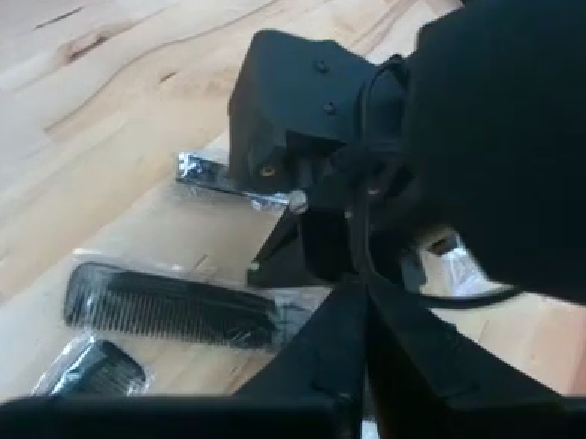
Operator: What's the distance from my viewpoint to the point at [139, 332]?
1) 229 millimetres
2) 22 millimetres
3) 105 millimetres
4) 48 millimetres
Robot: 1)
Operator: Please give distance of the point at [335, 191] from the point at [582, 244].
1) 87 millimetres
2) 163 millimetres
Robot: 1)
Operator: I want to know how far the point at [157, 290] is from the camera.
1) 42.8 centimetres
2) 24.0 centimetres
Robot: 2)
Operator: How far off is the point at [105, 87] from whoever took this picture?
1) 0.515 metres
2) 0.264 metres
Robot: 2)
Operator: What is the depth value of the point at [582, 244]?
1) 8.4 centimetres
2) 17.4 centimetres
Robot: 1)
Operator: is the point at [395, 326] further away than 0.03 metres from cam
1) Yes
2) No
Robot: 1)
